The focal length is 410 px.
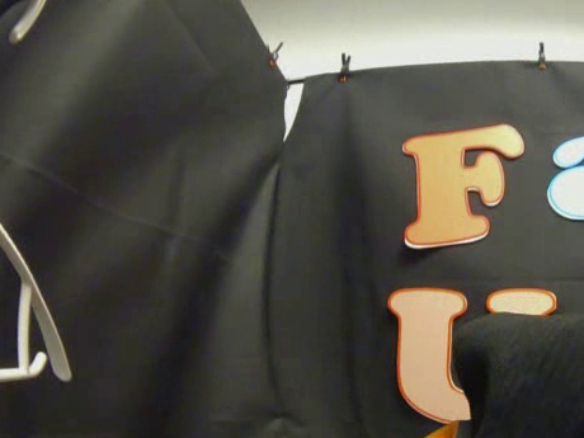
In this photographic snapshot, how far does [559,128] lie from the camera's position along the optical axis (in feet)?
2.41

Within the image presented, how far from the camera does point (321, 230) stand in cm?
90.9

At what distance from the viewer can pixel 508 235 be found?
26.94 inches

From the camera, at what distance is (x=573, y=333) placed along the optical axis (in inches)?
4.00

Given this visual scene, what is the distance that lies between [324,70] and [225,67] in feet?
1.47

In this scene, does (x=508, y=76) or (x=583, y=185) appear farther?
(x=508, y=76)

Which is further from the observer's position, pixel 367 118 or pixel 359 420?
pixel 367 118

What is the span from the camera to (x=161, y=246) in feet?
2.24

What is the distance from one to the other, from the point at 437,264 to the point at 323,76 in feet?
2.49

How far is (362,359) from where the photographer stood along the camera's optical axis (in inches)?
30.80

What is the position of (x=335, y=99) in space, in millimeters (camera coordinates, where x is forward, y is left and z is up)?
(1098, -102, 374)

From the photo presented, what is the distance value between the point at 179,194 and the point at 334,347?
460 millimetres

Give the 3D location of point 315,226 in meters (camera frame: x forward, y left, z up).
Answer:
(0.917, -0.053, -0.019)

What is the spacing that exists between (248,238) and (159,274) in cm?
27.6

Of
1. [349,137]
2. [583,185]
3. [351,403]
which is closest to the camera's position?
[583,185]

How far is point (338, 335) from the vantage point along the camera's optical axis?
2.703 ft

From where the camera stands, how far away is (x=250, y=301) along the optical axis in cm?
84.6

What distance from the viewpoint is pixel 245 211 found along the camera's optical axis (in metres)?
0.92

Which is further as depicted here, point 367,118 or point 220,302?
point 367,118

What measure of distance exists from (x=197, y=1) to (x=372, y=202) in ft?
2.10

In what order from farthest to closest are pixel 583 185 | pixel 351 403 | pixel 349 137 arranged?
pixel 349 137 > pixel 351 403 > pixel 583 185

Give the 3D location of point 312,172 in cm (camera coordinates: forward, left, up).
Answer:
(98.4, -4.7, 12.6)

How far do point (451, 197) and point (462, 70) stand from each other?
0.47 m
